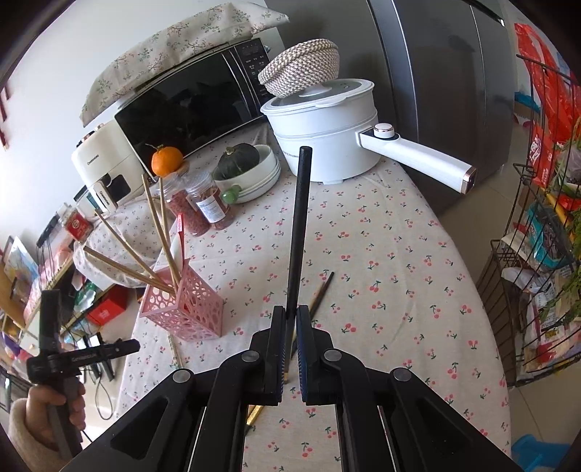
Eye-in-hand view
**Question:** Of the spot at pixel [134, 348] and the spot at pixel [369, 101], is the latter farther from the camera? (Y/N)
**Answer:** Y

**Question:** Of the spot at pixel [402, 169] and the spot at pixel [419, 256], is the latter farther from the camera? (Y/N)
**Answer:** N

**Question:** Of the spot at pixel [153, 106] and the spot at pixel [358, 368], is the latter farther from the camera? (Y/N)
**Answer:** N

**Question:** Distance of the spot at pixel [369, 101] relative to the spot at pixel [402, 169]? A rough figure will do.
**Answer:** About 16cm apart.

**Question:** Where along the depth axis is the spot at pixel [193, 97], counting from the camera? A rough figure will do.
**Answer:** About 44cm from the camera.

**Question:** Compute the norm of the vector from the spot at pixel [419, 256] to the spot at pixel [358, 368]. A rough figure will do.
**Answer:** Roughly 26cm in a straight line.

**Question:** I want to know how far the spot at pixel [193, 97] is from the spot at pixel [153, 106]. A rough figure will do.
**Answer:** About 11cm, straight-line.

